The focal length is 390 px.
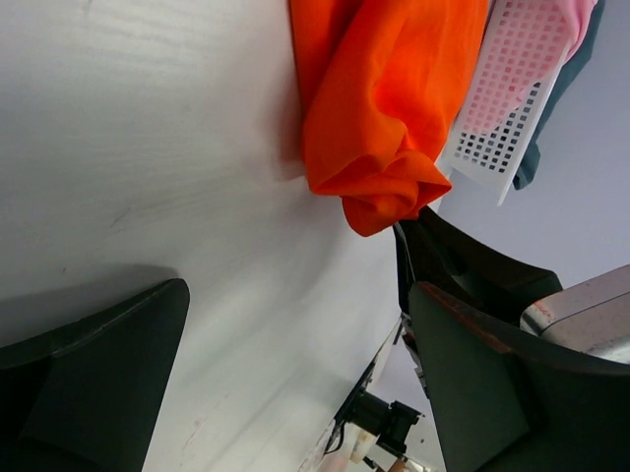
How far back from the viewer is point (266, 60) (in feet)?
0.465

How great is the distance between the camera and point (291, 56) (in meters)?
0.156

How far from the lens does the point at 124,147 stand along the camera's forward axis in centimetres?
10.3

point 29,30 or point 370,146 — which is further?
point 370,146

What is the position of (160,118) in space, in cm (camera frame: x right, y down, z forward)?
(-4.3, -3.6, 11.0)

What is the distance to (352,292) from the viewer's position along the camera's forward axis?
15.93 inches

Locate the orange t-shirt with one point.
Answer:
(384, 98)

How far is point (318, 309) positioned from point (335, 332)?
3.60 inches

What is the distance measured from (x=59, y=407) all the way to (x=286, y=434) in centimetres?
34.0

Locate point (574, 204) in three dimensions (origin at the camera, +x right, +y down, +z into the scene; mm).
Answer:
(510, -75, 737)

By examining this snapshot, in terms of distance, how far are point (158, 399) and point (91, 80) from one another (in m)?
0.096

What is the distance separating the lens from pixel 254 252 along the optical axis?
0.188m

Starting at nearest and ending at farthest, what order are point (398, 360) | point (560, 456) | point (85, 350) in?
point (560, 456), point (85, 350), point (398, 360)

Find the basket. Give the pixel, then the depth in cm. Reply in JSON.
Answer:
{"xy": [502, 88], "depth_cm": 50.2}

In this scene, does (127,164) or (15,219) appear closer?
(15,219)

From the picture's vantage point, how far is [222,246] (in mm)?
162

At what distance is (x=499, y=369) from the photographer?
0.254 feet

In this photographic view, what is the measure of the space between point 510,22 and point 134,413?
579 millimetres

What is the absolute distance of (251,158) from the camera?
0.157 meters
